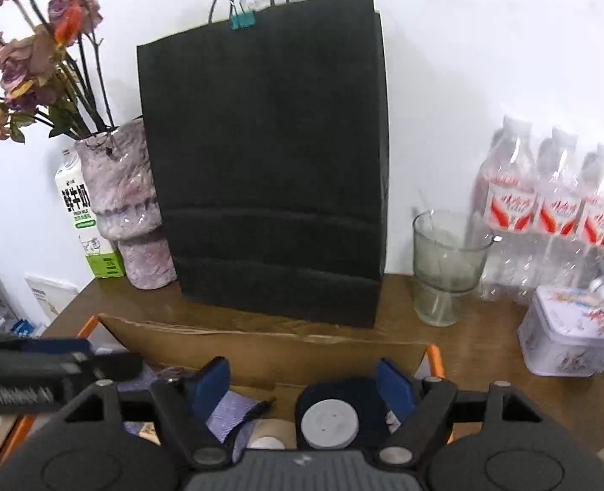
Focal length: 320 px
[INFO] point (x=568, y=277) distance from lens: 29 cm
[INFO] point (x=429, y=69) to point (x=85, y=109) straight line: 38 cm
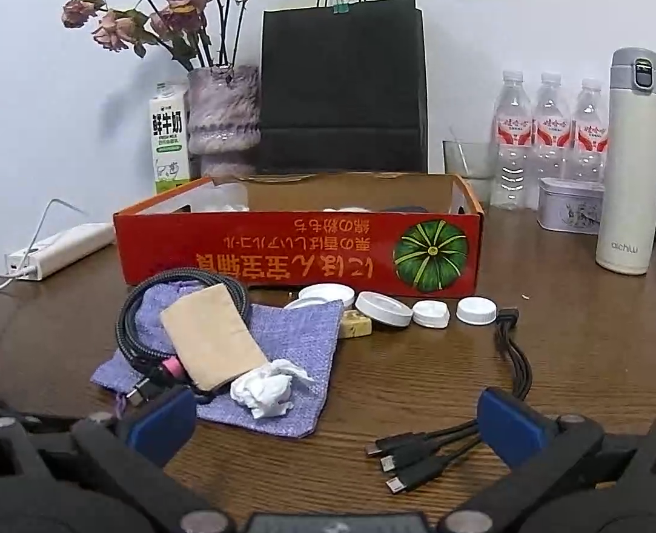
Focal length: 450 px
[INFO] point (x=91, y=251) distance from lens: 52 cm
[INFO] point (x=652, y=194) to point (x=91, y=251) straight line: 64 cm
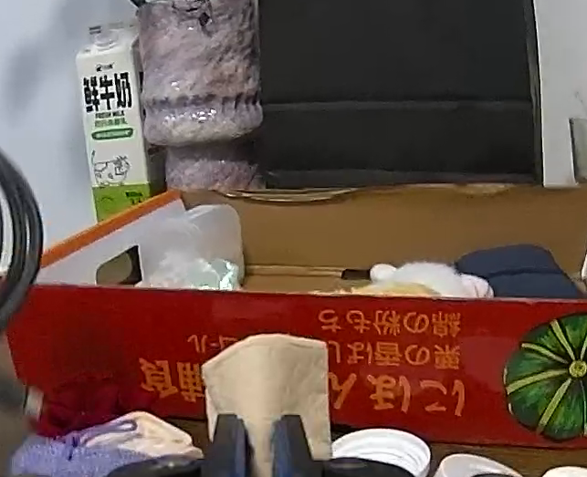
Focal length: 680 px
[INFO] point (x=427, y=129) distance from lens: 57 cm
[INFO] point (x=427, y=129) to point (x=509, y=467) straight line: 36 cm
